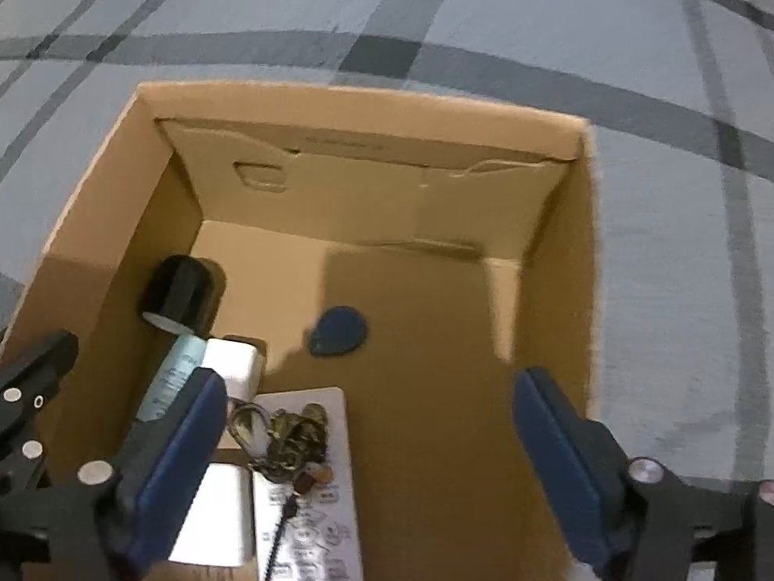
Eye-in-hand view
In terms of the image's left and right, which way does the white remote go to reach the black-capped bottle?
left

With respect to the picture, does the blue key fob head down or up to reach the white remote?
down

From the camera's view, compared with the blue key fob, is the black-capped bottle right or left?
left

Estimate the width of the blue key fob: is it above 6.7 centimeters?
no

Compared to the white remote, which way vertically is the black-capped bottle in the image, down or up?
up

